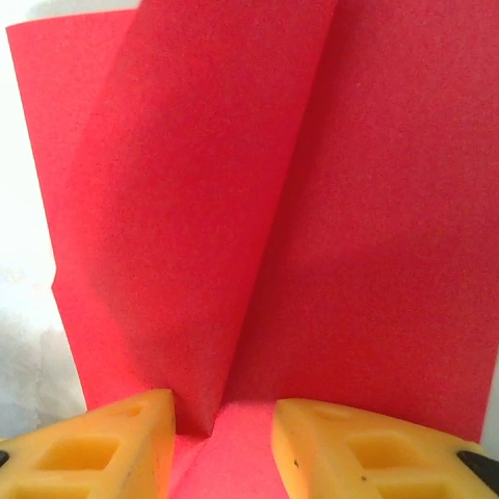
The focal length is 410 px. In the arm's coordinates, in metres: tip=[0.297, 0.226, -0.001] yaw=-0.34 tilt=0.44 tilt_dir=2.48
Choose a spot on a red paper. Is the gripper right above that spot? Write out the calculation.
Red paper: pixel (165, 124)
Spot straight below the gripper: (235, 408)
Offset right in the picture ≈ -0.013 m
Offset up in the picture ≈ 0.062 m
Picture right, in the arm's axes = (cos(yaw), sin(yaw)) = (cos(-0.34), sin(-0.34)) = (0.943, -0.333)
Picture up, in the arm's axes = (-sin(yaw), cos(yaw)) = (0.333, 0.943)
Move = offset right * picture right + offset up * picture up = -0.013 * (0.943, -0.333) + 0.062 * (0.333, 0.943) = (0.008, 0.063) m
New position = tip + move = (0.297, 0.226) + (0.008, 0.063) = (0.305, 0.289) m
Length of the move = sqrt(0.008^2 + 0.063^2) = 0.064 m
Lined up (within 0.02 m)? 0.064 >= 0.02, so no
